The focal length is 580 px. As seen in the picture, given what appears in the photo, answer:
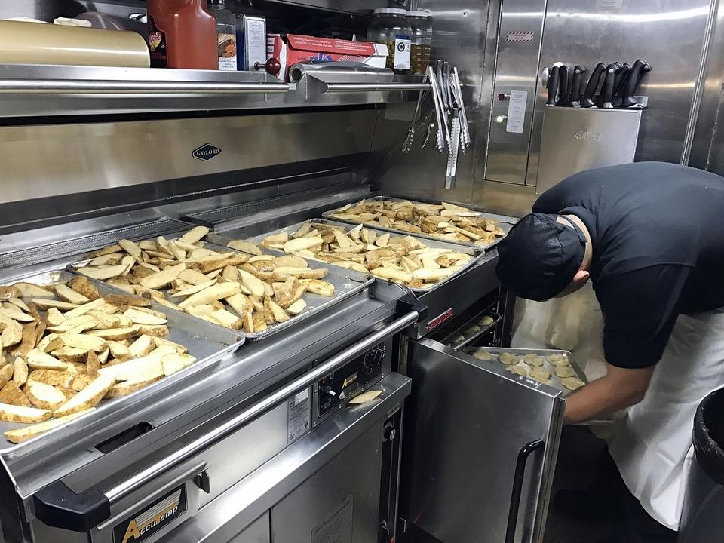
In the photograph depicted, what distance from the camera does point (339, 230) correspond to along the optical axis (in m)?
2.06

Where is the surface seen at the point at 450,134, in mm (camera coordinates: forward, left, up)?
(2422, -371, 573)

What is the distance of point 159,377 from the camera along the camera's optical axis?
1.08 meters

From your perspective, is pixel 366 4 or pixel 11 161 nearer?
pixel 11 161

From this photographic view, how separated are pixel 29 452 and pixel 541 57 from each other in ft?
7.20

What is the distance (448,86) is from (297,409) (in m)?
1.58

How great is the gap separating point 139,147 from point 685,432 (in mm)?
1812

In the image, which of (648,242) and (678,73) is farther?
(678,73)

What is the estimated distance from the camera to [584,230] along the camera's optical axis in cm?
150

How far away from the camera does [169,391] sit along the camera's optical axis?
1083 mm

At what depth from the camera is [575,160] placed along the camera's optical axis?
88.7 inches

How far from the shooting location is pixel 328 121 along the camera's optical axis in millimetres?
2363

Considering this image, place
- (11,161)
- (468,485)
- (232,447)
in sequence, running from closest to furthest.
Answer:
1. (232,447)
2. (11,161)
3. (468,485)

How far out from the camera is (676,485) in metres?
1.68

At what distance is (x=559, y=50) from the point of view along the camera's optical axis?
7.45 feet

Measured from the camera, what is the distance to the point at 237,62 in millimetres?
1743

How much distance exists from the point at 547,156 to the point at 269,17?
1.19 metres

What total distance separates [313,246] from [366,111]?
91 cm

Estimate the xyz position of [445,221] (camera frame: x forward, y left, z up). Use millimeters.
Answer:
(2312, -333, 201)

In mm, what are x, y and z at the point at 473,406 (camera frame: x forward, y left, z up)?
(1599, -307, -374)

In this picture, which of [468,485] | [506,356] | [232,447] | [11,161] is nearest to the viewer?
[232,447]

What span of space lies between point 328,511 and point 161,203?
1100 millimetres
